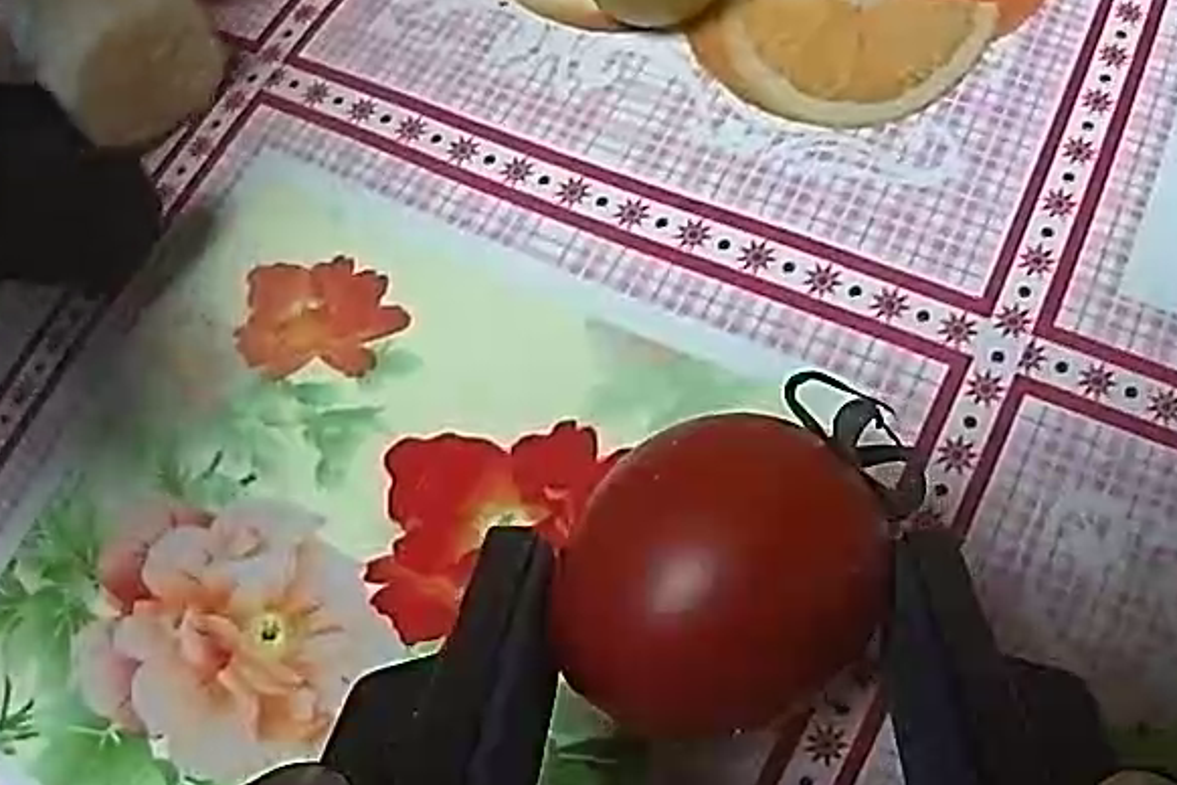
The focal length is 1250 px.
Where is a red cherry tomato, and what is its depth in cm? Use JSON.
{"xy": [727, 575], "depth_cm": 10.3}
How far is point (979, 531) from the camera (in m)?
0.139
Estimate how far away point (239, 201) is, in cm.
17.4
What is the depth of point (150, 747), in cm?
13.2
